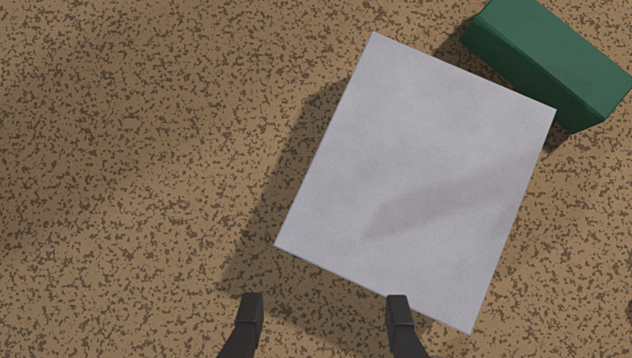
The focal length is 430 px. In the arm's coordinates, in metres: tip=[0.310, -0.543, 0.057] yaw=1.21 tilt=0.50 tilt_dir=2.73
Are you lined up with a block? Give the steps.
Block: pixel (548, 62)
Spot straight below the gripper: (320, 285)
Gap right in the image: about 0.133 m
Gap up in the image: about 0.134 m
Image right, in the arm's axes = (cos(yaw), sin(yaw)) = (cos(1.21), sin(1.21)) = (0.353, 0.936)
Image up, in the arm's axes = (-sin(yaw), cos(yaw)) = (-0.936, 0.353)
Move = gap right * image right + gap up * image up = 0.133 * (0.353, 0.936) + 0.134 * (-0.936, 0.353) = (-0.078, 0.172) m
Goal = tip + move = (0.310, -0.543) + (-0.078, 0.172) = (0.232, -0.371) m
Length of the move = sqrt((-0.078)^2 + 0.172^2) = 0.189 m
Lined up (within 0.02 m)? 0.189 >= 0.02, so no
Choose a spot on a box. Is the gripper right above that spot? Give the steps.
Box: pixel (417, 181)
Spot straight below the gripper: (320, 285)
Gap right in the image: about 0.049 m
Gap up in the image: about 0.058 m
Image right, in the arm's axes = (cos(yaw), sin(yaw)) = (cos(1.21), sin(1.21)) = (0.353, 0.936)
Image up, in the arm's axes = (-sin(yaw), cos(yaw)) = (-0.936, 0.353)
Move = gap right * image right + gap up * image up = 0.049 * (0.353, 0.936) + 0.058 * (-0.936, 0.353) = (-0.037, 0.066) m
Goal = tip + move = (0.310, -0.543) + (-0.037, 0.066) = (0.273, -0.477) m
Length of the move = sqrt((-0.037)^2 + 0.066^2) = 0.076 m
Lined up (within 0.02 m)? 0.076 >= 0.02, so no
